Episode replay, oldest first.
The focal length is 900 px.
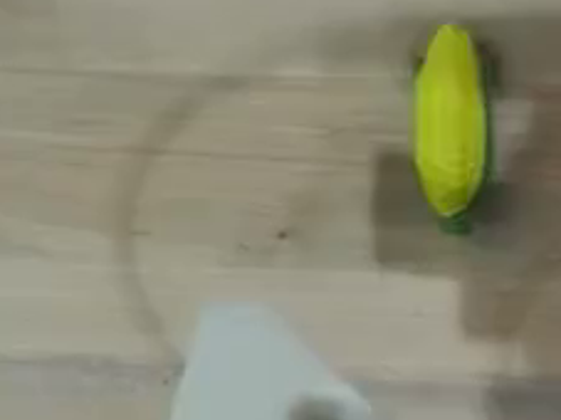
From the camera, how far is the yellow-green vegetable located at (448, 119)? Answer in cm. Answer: Its depth is about 38.5 cm.
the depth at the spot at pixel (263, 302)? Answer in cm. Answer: Maybe 44.3 cm.
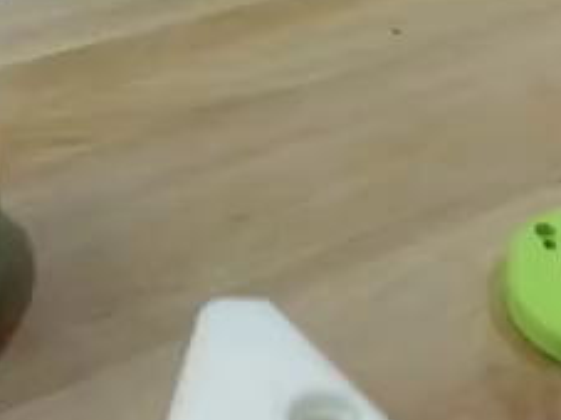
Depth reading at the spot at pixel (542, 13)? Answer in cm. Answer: Close to 57.3 cm.
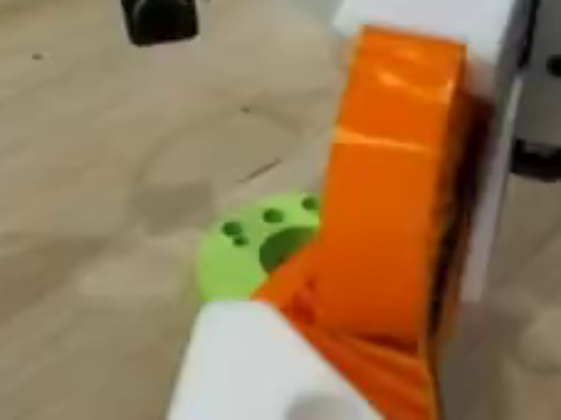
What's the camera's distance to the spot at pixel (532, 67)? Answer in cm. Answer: About 21.7 cm from the camera.
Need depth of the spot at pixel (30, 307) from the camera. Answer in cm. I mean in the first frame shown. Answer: I'd say 47.1 cm.
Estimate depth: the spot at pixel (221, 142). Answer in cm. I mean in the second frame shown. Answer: Estimated at 49.1 cm.
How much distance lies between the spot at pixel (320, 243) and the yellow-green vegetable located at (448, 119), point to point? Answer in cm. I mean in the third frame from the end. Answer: Roughly 9.1 cm.
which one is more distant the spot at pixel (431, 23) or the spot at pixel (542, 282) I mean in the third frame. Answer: That would be the spot at pixel (542, 282).
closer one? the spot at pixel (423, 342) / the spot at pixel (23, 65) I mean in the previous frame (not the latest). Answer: The spot at pixel (423, 342).
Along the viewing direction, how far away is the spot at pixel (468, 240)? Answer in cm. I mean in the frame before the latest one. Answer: Roughly 43.1 cm from the viewpoint.
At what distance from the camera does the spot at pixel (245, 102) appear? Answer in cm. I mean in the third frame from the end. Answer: Maybe 43.7 cm.
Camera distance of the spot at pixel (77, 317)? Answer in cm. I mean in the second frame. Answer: Maybe 41.2 cm.
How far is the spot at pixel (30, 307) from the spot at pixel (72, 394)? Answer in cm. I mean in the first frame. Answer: About 4.7 cm, straight-line.
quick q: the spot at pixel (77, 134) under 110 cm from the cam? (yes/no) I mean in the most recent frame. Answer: Yes.
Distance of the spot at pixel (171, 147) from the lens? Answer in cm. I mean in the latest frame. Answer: Around 47.7 cm.
